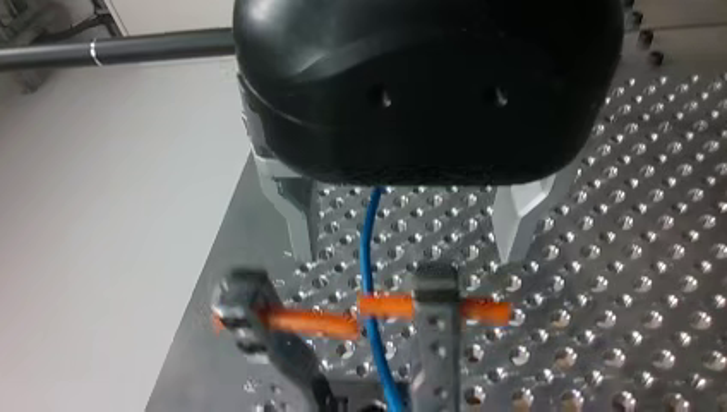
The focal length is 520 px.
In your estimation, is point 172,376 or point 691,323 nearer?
point 691,323

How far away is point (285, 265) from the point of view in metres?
0.29

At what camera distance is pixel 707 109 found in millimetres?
329

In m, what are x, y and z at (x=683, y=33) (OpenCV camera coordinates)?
(0.235, -0.141, 0.390)

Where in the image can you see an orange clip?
(386, 304)

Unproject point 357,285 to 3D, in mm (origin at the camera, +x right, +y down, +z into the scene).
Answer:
(-6, 34, 278)

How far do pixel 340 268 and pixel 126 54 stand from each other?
446 mm

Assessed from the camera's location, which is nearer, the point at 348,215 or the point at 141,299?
the point at 348,215

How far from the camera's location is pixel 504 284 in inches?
10.33

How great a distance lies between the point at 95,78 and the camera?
1925 mm

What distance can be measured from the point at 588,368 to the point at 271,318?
19.3 cm

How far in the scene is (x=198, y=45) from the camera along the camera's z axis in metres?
0.57

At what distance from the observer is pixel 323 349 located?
0.823 feet

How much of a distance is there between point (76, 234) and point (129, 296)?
1.000ft

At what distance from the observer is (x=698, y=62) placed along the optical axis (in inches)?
14.30

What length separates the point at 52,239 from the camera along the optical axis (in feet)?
4.61

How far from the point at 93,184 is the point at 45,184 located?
167 millimetres

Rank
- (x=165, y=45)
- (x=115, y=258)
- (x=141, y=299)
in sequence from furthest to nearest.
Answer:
(x=115, y=258)
(x=141, y=299)
(x=165, y=45)
